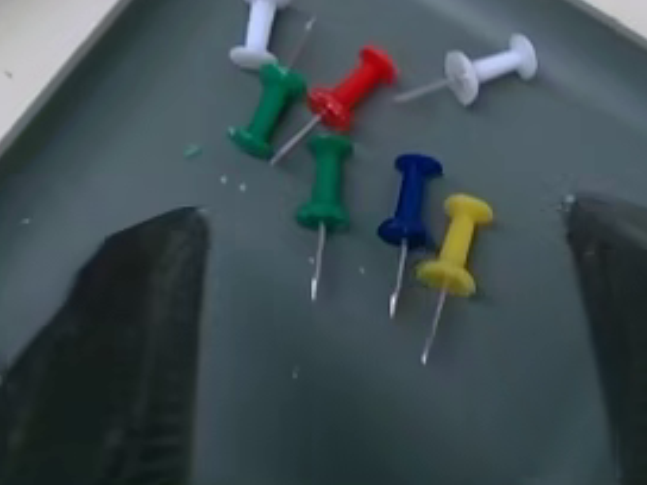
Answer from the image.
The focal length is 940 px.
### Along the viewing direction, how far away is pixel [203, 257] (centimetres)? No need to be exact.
9

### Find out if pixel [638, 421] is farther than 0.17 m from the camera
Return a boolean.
False

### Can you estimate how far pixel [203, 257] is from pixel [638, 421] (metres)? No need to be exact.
0.04

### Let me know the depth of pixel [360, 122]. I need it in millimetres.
158

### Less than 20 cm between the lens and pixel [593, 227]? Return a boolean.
True

